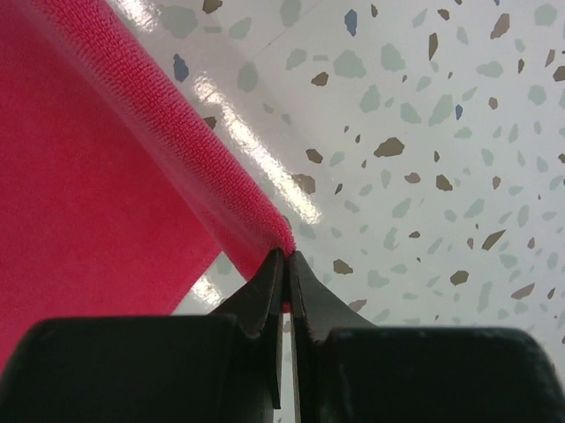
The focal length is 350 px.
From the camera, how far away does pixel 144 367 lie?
31mm

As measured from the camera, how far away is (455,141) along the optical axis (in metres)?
0.275

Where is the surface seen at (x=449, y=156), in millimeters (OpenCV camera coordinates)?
(128, -49, 277)

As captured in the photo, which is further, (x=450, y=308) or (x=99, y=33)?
(x=450, y=308)

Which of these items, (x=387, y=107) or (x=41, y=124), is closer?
(x=41, y=124)

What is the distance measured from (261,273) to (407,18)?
223 mm

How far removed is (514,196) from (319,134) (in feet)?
0.624

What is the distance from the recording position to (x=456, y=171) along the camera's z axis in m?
0.282

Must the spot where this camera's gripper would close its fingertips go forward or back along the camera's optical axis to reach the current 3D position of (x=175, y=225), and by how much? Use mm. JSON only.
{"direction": "forward", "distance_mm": 82}

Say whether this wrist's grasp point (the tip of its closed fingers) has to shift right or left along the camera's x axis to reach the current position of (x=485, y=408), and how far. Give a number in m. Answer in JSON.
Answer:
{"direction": "right", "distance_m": 0.018}

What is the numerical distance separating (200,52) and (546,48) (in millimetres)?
268

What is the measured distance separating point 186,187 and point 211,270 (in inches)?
5.01

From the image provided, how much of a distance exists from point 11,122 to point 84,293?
114 mm

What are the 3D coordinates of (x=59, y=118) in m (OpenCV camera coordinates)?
(-0.132, -0.057, 0.197)

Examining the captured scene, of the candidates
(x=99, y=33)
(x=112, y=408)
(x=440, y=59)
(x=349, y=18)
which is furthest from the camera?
(x=440, y=59)

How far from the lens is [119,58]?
117 mm

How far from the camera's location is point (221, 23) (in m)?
0.214

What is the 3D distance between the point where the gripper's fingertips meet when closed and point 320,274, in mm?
133

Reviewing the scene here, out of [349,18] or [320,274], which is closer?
[349,18]

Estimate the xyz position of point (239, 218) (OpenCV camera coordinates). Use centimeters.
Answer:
(-2.0, 0.1, 14.0)

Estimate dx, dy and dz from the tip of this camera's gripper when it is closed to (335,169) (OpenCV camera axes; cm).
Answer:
(3.5, -5.3, 10.8)

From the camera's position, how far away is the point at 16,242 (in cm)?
21.3

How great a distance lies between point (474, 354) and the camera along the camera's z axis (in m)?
0.032

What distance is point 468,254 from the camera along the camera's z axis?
0.307m

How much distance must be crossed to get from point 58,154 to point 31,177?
2.1 centimetres

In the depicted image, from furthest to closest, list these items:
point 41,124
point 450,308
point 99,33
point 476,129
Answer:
point 450,308
point 476,129
point 41,124
point 99,33

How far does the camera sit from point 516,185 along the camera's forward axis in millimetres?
301
